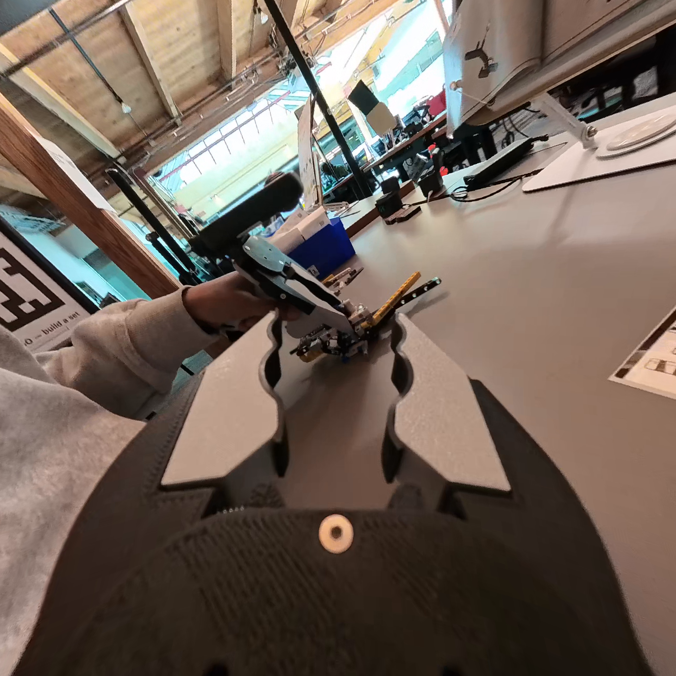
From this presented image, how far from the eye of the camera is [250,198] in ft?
0.865

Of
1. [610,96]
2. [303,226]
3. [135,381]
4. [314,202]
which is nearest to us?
[135,381]

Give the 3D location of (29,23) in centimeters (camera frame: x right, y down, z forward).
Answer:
(-282.7, -288.2, 259.8)

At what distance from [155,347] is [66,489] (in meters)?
0.175

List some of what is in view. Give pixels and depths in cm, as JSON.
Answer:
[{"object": "printed sheet", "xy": [655, 362], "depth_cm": 16.2}]

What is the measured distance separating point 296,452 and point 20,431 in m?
0.220

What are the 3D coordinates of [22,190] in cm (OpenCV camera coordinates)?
(-439.3, -205.5, 394.7)

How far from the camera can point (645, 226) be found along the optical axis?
9.70 inches

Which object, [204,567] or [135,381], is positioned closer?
[204,567]

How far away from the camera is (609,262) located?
0.237 metres

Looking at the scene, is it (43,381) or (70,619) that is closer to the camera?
(70,619)

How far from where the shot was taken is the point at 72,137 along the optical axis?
4.190m

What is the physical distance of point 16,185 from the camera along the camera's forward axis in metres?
3.839

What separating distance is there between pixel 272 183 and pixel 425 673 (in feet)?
0.974

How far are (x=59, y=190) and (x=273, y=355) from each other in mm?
2248

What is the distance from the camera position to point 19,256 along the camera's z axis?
630 millimetres

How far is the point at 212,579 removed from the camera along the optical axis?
45 mm

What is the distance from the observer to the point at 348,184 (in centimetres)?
441.1
